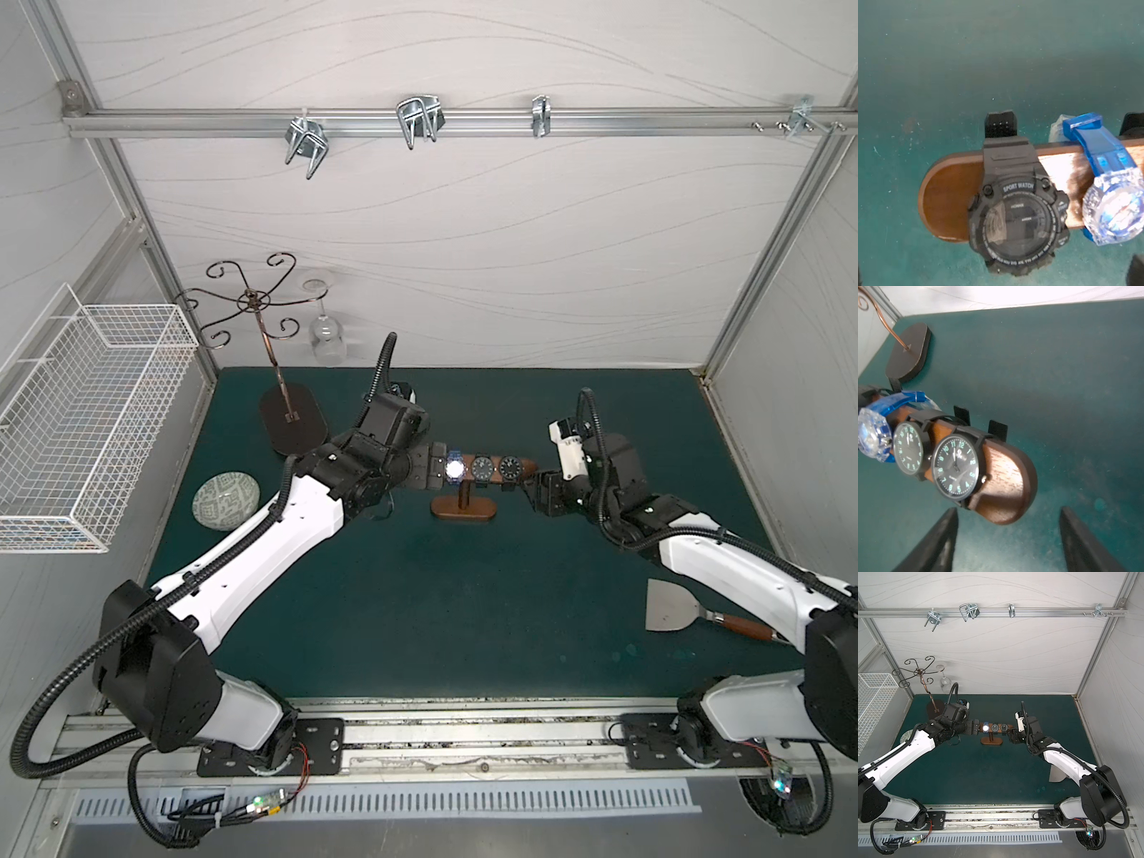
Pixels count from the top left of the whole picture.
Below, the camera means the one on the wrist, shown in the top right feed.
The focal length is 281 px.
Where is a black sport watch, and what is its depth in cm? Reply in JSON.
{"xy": [1019, 219], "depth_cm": 13.4}
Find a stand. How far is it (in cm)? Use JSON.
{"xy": [948, 190], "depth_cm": 15.6}
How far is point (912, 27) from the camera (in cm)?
35.0
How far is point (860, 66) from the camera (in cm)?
33.0
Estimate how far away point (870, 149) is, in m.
0.30
